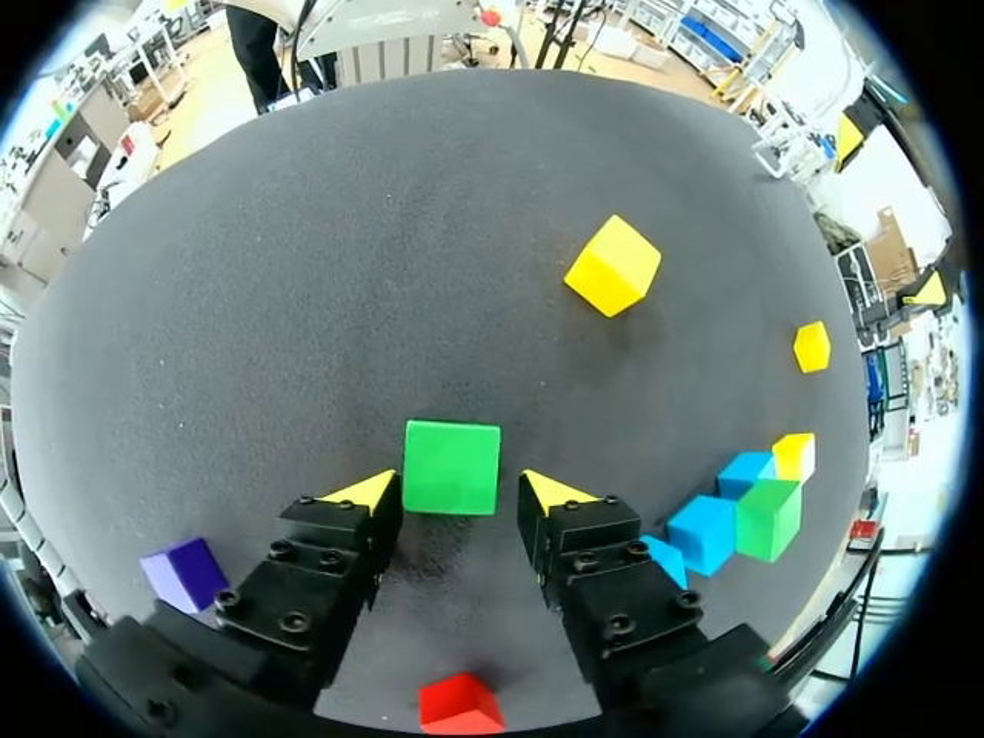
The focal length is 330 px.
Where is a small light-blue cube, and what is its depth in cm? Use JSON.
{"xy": [664, 554], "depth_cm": 10.6}
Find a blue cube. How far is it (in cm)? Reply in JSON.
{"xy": [701, 529], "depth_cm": 10.9}
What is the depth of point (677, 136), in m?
0.203
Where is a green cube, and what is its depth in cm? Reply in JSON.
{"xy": [449, 457], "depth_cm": 9.8}
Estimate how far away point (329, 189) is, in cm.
14.3
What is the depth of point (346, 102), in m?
0.158
